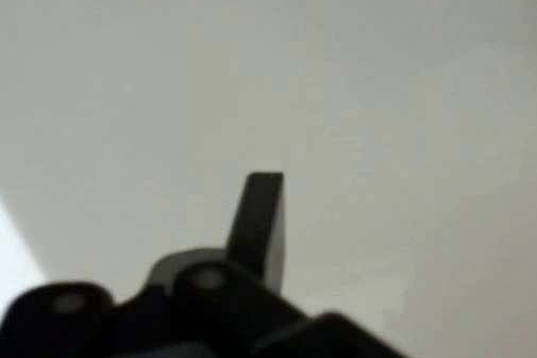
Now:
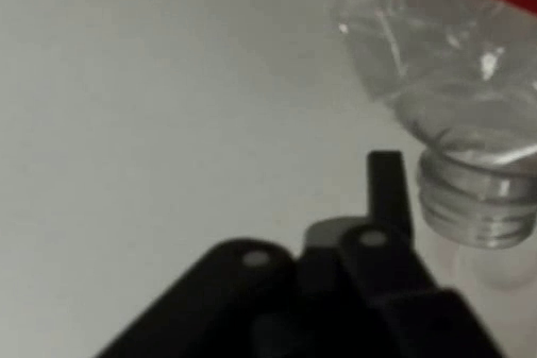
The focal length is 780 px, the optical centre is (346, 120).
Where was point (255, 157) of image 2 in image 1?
[459, 230]
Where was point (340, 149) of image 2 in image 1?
[529, 233]
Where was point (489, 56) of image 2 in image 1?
out of view
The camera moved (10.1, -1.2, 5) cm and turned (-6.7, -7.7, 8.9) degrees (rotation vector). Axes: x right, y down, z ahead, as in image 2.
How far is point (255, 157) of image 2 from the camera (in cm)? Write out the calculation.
Match in image 1: (459, 230)
Lens distortion: small
With the camera's turn undone = (459, 230) rotated by (6.7, 7.7, -8.9) degrees = (576, 113)
Shift in x = 576 - 255 = 321 px
Pixels from centre = 576 - 346 = 230 px
Depth = (focal length * move right - pixels from centre * move ahead) / shift = (780 * 10.1 - 230 * 5) / 321 = (7878 - 1150) / 321 = 6728 / 321 = 21.0 cm
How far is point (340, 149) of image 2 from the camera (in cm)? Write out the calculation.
Match in image 1: (529, 233)
Lens distortion: small
With the camera's turn undone = (529, 233) rotated by (6.7, 7.7, -8.9) degrees = (651, 105)
Shift in x = 651 - 340 = 311 px
Pixels from centre = 651 - 346 = 305 px
Depth = (focal length * move right - pixels from centre * move ahead) / shift = (780 * 10.1 - 305 * 5) / 311 = (7878 - 1525) / 311 = 6353 / 311 = 20.4 cm
